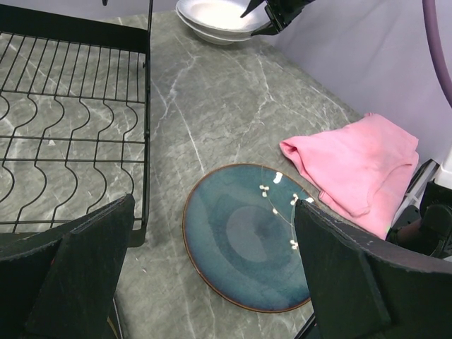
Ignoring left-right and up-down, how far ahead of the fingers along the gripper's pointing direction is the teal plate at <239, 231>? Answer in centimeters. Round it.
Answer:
10
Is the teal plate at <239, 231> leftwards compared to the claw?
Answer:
nope
